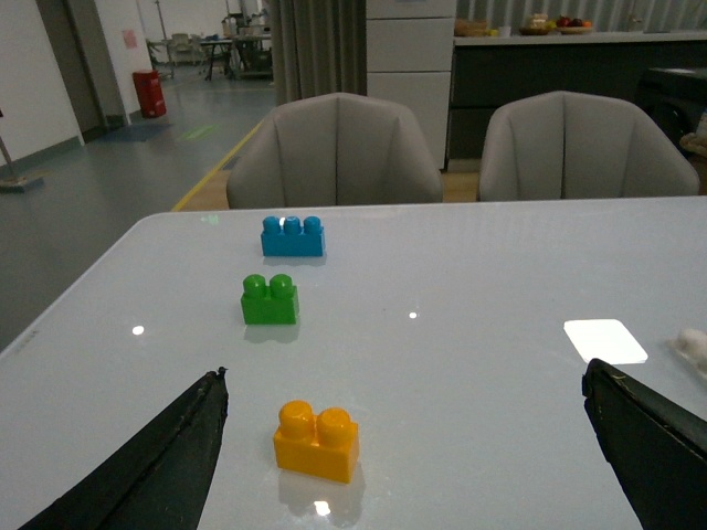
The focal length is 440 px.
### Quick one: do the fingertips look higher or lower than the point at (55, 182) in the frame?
Lower

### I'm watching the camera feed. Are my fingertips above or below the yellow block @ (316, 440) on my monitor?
Above

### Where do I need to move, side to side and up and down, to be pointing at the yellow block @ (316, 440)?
Left by 3.8 cm and down by 22.4 cm

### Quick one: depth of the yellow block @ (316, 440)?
35.3 cm

